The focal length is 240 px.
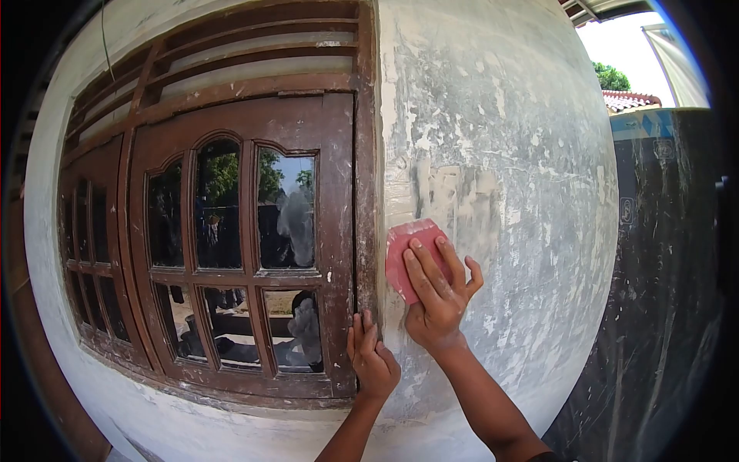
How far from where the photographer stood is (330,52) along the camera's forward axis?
1.150ft

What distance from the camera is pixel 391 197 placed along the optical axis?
357 mm

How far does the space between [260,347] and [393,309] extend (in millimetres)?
267

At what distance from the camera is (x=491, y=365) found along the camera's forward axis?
43.7cm

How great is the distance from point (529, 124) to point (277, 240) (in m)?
0.57

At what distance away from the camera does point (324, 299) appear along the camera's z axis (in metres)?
0.40

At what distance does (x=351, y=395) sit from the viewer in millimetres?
428

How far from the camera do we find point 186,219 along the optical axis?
342 mm

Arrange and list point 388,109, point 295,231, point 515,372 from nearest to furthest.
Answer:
point 388,109 → point 295,231 → point 515,372

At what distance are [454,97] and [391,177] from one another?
19.8 centimetres

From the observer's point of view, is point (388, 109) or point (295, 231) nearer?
point (388, 109)

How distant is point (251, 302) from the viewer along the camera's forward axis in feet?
1.23

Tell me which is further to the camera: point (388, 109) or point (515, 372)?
point (515, 372)

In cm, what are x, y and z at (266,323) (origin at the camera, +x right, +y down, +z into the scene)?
(-19.4, 16.5, 39.6)

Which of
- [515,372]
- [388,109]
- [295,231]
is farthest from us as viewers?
[515,372]

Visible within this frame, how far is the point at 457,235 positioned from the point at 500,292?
0.529ft

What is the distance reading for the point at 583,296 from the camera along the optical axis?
48.1cm

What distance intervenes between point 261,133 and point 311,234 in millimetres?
198

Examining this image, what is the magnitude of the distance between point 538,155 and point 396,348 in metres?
0.50

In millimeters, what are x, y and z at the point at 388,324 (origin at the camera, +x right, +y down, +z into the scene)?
(34, 149, 383)

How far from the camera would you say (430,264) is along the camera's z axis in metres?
0.28

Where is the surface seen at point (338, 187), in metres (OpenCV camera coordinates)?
(-0.051, -0.080, 0.380)
